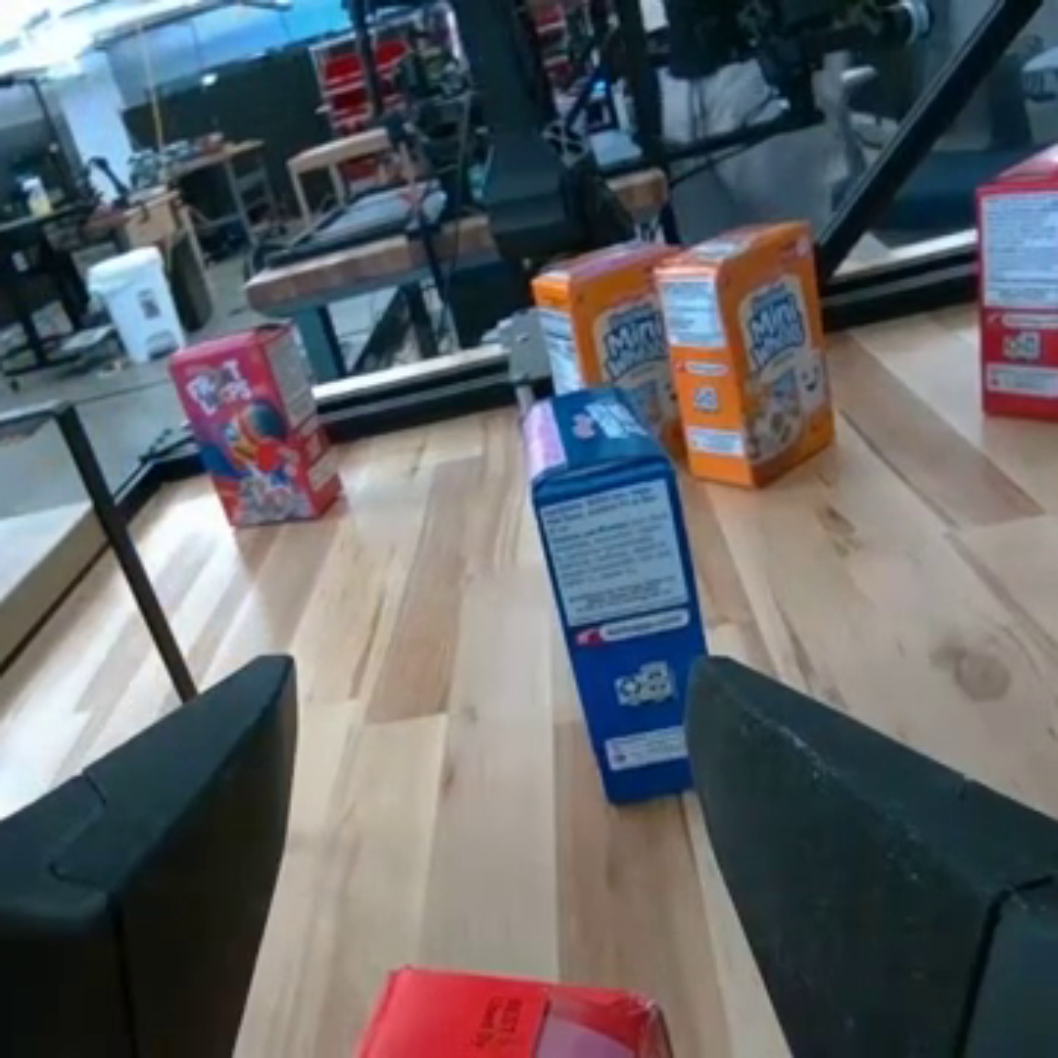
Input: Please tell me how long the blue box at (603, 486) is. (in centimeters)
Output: 13.7 centimeters.
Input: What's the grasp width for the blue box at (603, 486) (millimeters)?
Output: 40 millimeters.
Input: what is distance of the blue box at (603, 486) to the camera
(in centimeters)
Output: 27.4 centimeters.
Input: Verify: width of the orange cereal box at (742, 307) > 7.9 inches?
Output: Nope.
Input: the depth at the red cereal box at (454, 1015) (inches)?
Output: 4.8 inches.
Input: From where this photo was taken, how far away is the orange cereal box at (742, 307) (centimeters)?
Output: 47.1 centimeters.
